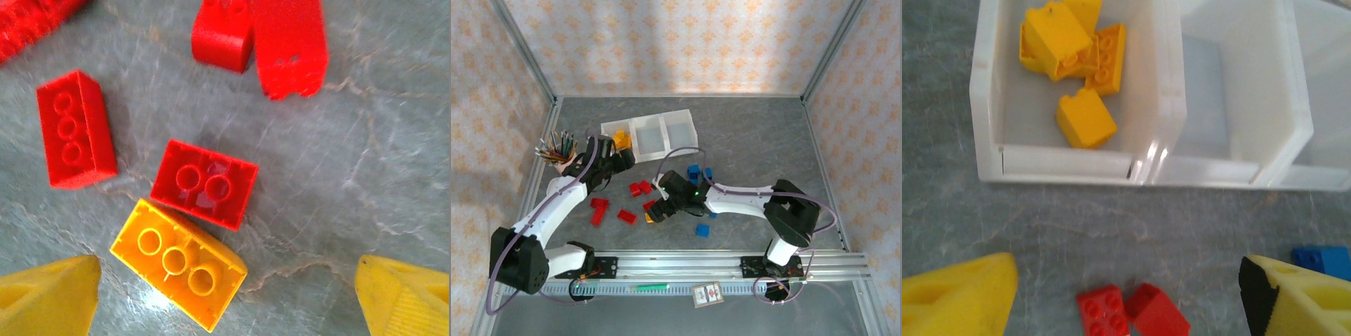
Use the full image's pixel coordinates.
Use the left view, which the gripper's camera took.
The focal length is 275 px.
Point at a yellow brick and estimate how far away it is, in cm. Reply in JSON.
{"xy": [179, 272], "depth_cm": 12.9}
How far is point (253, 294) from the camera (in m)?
0.141
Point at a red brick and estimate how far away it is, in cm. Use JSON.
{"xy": [204, 183], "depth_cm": 13.7}
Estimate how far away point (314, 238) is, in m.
0.139
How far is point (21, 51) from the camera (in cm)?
20.3
